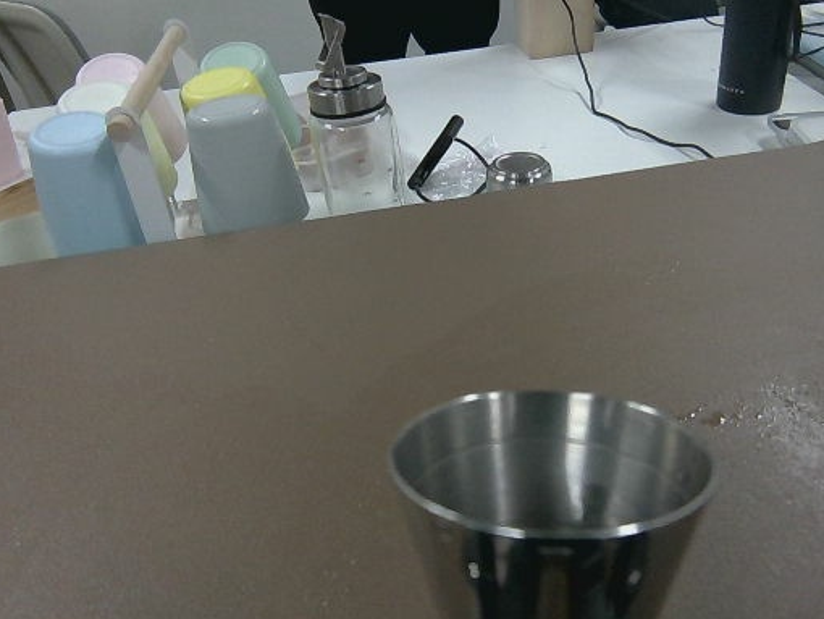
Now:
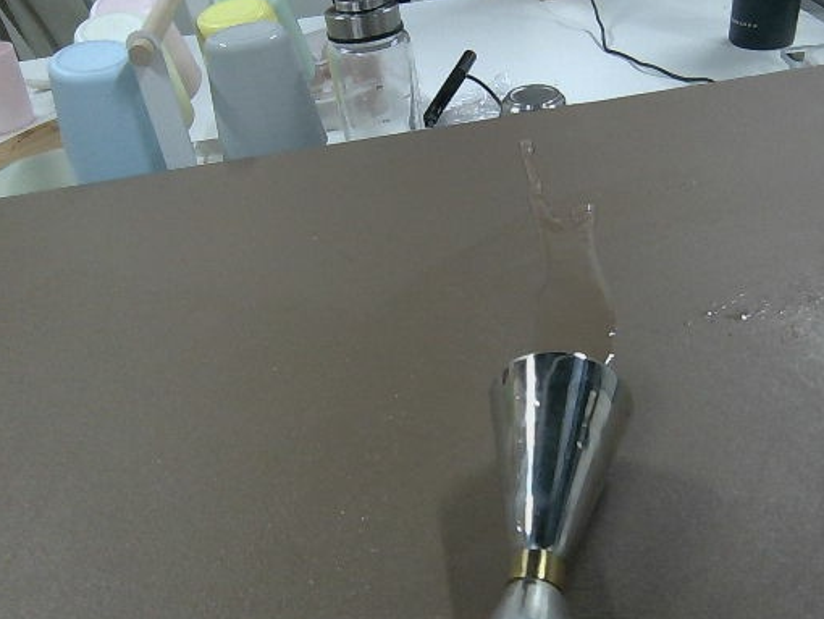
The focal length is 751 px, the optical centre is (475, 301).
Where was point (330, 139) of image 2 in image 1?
[311, 210]
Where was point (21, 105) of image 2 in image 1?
[9, 159]
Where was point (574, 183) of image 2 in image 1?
[552, 268]
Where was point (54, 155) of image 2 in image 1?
[36, 217]
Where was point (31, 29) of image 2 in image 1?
[27, 79]
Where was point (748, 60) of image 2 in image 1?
[736, 125]
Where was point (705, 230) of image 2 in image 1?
[683, 323]
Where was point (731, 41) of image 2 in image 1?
[718, 105]
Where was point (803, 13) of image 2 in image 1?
[790, 78]
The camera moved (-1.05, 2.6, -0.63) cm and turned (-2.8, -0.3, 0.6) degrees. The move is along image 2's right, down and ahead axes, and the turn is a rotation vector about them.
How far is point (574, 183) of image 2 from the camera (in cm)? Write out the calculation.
In image 1: (552, 268)
Lens distortion: small
Without the rotation = (552, 268) rotated by (2.8, 0.3, -0.6) degrees = (556, 230)
Disparity in y = 230 - 183 = 47 px
Pixels from centre = 230 - 301 = -71 px
Depth = (focal length × move down - pixels from centre × move ahead) / disparity = (751 × 2.6 - (-71) × (-0.63)) / 47 = (1952.6 - 44.73) / 47 = 1907.87 / 47 = 40.6 cm
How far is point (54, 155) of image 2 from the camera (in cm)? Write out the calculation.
In image 1: (36, 217)
Lens distortion: small
Without the rotation = (36, 217) rotated by (2.8, 0.3, -0.6) degrees = (37, 185)
Disparity in y = 185 - 155 = 30 px
Pixels from centre = 185 - 301 = -116 px
Depth = (focal length × move down - pixels from centre × move ahead) / disparity = (751 × 2.6 - (-116) × (-0.63)) / 30 = (1952.6 - 73.08) / 30 = 1879.52 / 30 = 62.7 cm
